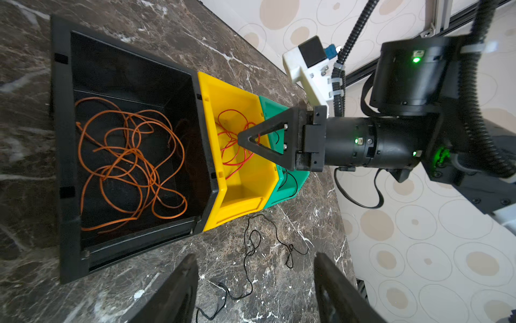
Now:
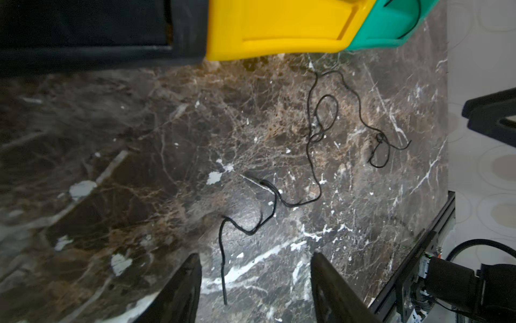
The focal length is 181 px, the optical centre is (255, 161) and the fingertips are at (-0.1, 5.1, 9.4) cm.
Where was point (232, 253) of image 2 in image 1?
out of view
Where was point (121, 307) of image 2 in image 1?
out of view
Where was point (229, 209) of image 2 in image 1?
[200, 303]
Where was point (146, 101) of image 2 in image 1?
[170, 247]
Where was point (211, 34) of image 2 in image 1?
[206, 225]
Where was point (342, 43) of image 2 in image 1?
[258, 209]
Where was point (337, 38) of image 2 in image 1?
[256, 208]
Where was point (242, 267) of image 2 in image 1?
out of view
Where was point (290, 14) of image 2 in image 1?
[234, 209]
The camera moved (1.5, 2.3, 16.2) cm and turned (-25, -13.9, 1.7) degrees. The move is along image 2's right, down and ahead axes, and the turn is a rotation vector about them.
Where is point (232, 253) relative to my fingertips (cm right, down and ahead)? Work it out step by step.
Match in image 1: out of view, so can't triangulate
Depth ≈ 12.8 cm
Right of the camera ≈ -1.6 cm
Down from the camera ≈ 6.0 cm
From the fingertips = (right, down, depth) - fingertips = (-1.6, 6.0, 12.8) - (-0.1, 5.1, 9.4) = (-1.5, 0.9, 3.4) cm
Would the fingertips close on that exact spot? no
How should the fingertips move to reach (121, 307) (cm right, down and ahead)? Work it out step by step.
Match in image 1: out of view, so can't triangulate
Depth ≈ 9.3 cm
Right of the camera ≈ -6.9 cm
Down from the camera ≈ 7.0 cm
From the fingertips = (right, down, depth) - fingertips = (-6.9, 7.0, 9.3) - (-0.1, 5.1, 9.4) = (-6.8, 1.9, -0.1) cm
Would the fingertips close on that exact spot? no
